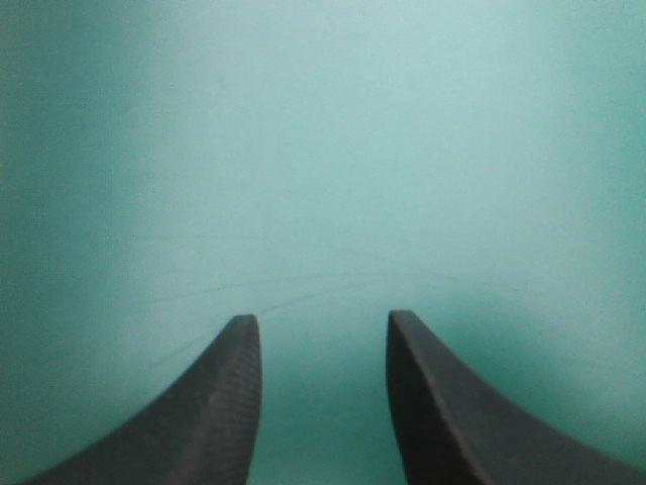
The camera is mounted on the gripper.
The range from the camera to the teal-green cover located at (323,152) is 0.304 metres.
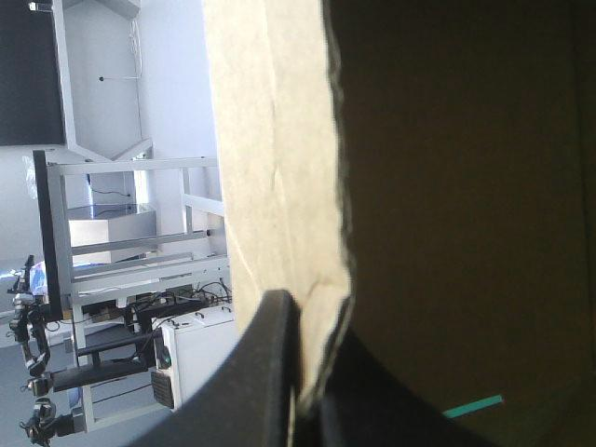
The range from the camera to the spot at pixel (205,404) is 0.069 metres.
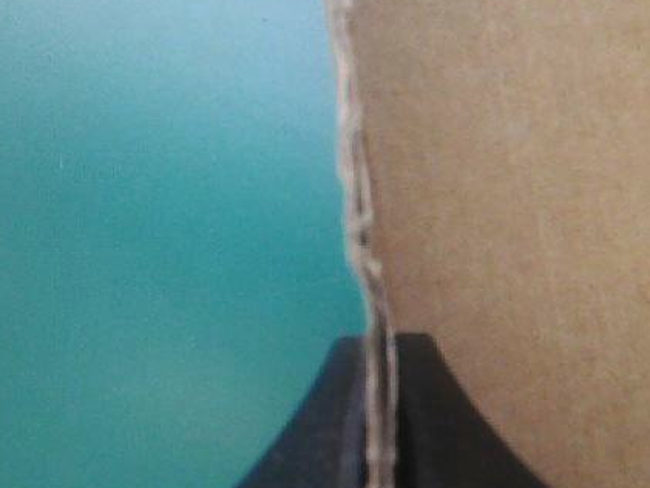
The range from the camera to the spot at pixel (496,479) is 0.078 metres.
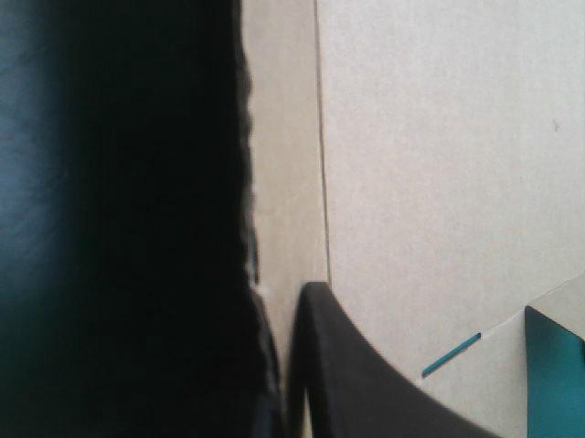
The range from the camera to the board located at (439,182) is 0.212 metres.
